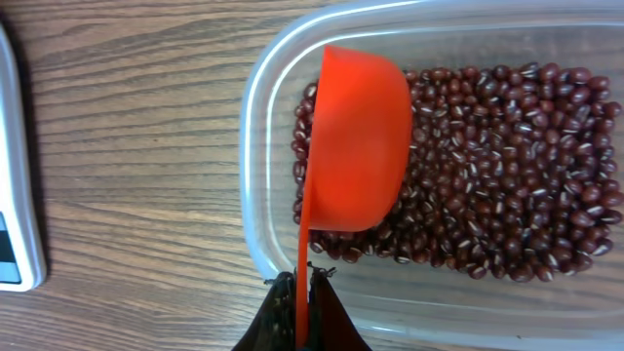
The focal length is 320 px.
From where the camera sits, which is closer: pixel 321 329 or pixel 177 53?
pixel 321 329

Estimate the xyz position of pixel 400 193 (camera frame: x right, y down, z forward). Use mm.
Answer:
(45, 10, 156)

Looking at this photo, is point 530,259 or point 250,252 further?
point 250,252

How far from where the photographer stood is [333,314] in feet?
0.216

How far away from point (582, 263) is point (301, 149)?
0.125 m

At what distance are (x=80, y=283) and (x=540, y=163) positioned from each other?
29.4cm

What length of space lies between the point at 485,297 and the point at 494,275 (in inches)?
2.20

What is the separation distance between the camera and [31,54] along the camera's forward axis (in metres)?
0.213

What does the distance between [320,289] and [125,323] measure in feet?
0.696

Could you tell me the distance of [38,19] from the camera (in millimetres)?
209

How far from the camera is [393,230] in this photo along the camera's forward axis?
15.2cm

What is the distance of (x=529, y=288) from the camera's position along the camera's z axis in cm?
17.2

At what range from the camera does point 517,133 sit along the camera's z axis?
0.471ft

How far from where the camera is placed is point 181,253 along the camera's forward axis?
20.9 centimetres

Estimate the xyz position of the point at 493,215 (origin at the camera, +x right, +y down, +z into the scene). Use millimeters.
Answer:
(83, 19, 141)

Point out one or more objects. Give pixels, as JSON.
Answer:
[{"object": "scoop", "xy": [356, 146]}]

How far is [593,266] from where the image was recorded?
0.165m

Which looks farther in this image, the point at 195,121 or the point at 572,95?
the point at 195,121
